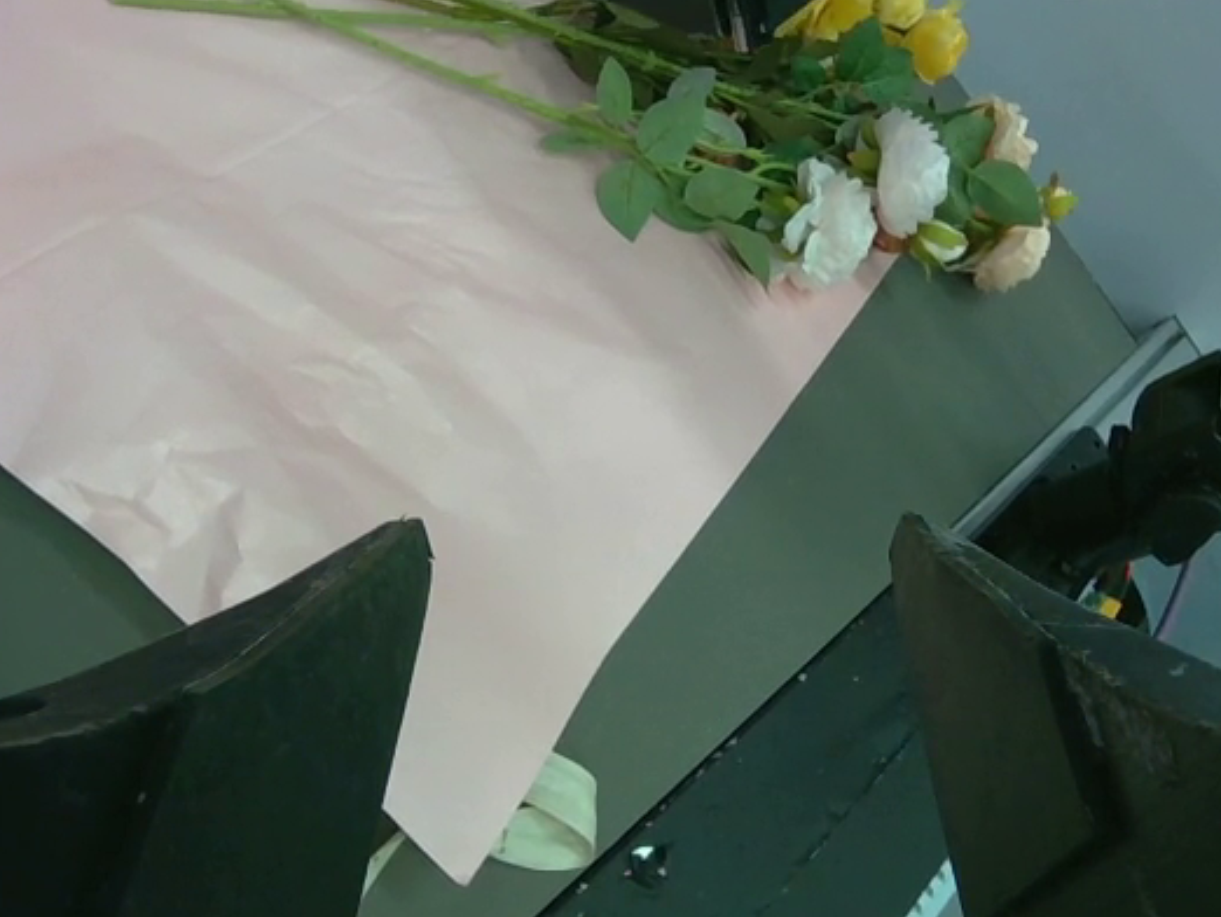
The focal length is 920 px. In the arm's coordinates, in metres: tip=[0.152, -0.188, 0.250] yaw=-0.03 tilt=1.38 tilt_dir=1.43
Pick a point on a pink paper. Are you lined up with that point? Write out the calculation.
Pink paper: pixel (267, 293)
Spot straight below the gripper: (343, 733)
Error right in the image ≈ -0.060 m
Error up in the image ≈ 0.169 m
Image right, in the arm's axes = (cos(yaw), sin(yaw)) = (cos(-0.03), sin(-0.03)) = (1.000, -0.030)
Image up, in the arm's axes = (-sin(yaw), cos(yaw)) = (0.030, 1.000)
Move = error right × image right + error up × image up = -0.060 × (1.000, -0.030) + 0.169 × (0.030, 1.000) = (-0.055, 0.171) m
Target = tip + move = (0.152, -0.188) + (-0.055, 0.171) = (0.097, -0.017) m
Length of the move = √((-0.055)² + 0.171²) = 0.180 m
Lined up (within 0.02 m)? 0.180 ≥ 0.02, so no
